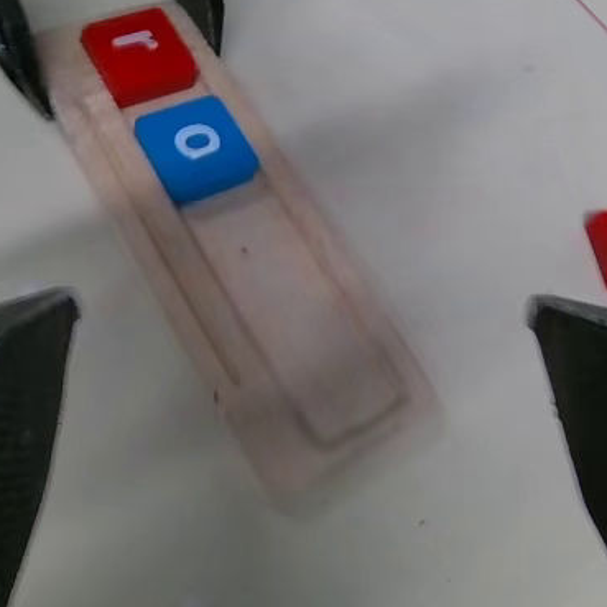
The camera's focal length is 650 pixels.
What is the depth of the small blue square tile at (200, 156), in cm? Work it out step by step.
True size ≈ 3.5 cm
Edges: (176, 106), (219, 193)
Size in the image = √((219 - 176)² + (193 - 106)²) = 97 px
Distance from the camera = focal length · true size / size in the image = 650 · 3.5 / 97 = 23.5 cm
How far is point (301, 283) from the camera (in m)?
0.22
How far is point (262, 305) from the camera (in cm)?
21.6
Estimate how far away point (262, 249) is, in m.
0.23
